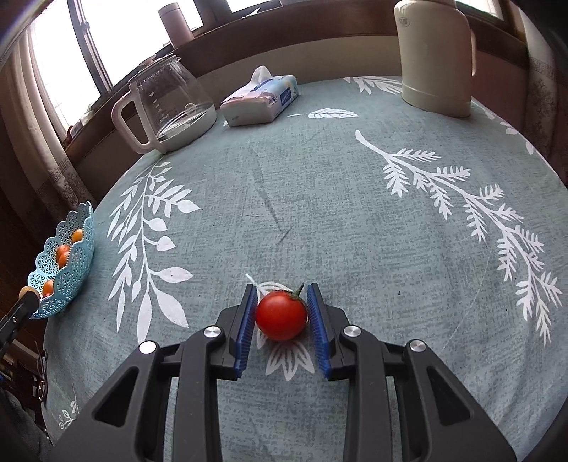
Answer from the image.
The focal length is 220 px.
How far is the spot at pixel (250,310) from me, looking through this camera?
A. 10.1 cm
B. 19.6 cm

A

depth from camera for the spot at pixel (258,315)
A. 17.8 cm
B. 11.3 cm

B

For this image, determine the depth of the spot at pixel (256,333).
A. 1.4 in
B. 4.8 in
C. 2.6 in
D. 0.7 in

B

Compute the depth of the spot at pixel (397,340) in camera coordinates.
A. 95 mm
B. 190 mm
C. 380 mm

A

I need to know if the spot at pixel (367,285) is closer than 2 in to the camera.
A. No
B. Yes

A

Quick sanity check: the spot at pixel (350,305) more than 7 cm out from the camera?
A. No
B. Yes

B

